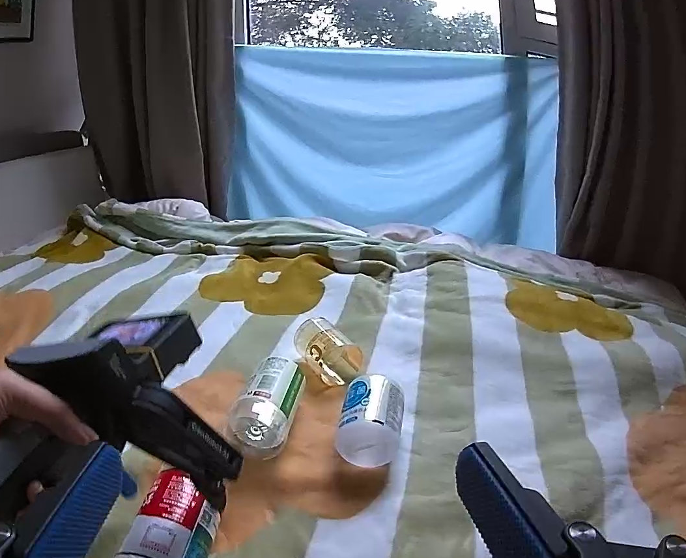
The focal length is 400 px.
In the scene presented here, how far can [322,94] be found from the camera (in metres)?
1.18

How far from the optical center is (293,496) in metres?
0.31

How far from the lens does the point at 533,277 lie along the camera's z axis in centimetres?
79.2

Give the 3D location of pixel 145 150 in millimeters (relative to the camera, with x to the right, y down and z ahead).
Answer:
(-651, -459, 1201)

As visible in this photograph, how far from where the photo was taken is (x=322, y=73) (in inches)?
45.70

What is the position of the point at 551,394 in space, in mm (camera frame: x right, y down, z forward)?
(267, 133, 440)

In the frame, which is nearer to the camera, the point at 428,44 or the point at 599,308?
the point at 599,308

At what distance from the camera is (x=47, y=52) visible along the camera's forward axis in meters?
1.02

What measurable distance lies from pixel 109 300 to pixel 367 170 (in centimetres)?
87.5

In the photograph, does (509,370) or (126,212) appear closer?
(509,370)

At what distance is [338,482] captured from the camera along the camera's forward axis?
32.8 centimetres

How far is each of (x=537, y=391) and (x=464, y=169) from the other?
903mm

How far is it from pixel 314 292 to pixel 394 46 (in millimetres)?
938

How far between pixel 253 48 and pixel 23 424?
1331mm

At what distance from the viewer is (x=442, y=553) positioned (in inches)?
10.16

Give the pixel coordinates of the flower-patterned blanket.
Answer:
(514,409)

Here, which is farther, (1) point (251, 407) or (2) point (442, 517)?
(1) point (251, 407)

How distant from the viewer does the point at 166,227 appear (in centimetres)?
88.6
